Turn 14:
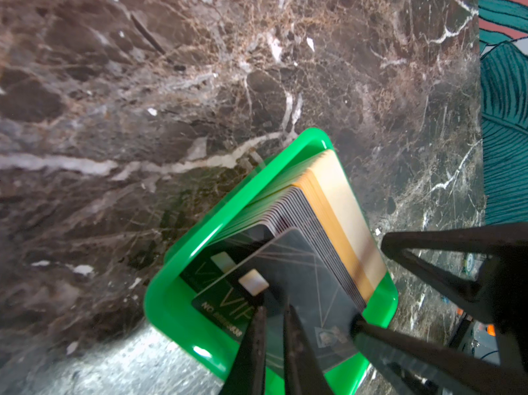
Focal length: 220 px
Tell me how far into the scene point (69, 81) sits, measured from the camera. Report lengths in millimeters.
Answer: approx. 85 millimetres
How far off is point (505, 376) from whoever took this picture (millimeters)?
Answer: approx. 73 millimetres
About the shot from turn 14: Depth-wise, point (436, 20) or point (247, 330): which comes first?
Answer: point (247, 330)
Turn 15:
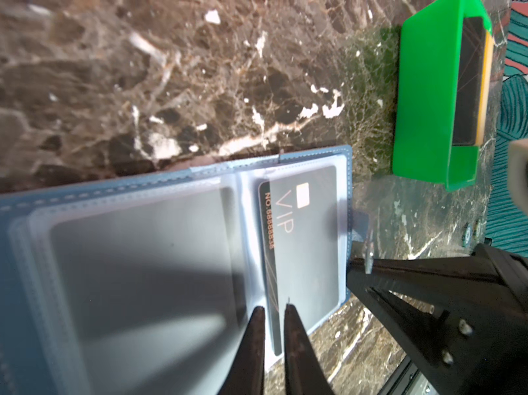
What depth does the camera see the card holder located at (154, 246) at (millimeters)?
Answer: approx. 75 millimetres
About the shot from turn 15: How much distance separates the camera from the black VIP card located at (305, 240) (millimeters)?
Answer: approx. 118 millimetres
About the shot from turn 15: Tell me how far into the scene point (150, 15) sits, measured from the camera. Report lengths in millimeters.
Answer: approx. 73 millimetres
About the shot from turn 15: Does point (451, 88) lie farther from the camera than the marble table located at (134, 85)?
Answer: yep
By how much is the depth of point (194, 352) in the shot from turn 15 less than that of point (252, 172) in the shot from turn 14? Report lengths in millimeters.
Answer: 38 millimetres
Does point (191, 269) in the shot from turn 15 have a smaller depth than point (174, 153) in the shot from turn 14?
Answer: yep
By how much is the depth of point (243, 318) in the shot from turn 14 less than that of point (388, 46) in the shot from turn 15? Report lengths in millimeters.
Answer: 61 millimetres
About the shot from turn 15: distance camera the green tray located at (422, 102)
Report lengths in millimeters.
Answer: approx. 156 millimetres
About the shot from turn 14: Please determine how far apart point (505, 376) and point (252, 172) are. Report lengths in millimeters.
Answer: approx. 124 millimetres
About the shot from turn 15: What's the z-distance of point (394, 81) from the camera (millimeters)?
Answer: approx. 171 millimetres
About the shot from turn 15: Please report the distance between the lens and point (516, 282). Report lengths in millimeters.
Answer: approx. 115 millimetres
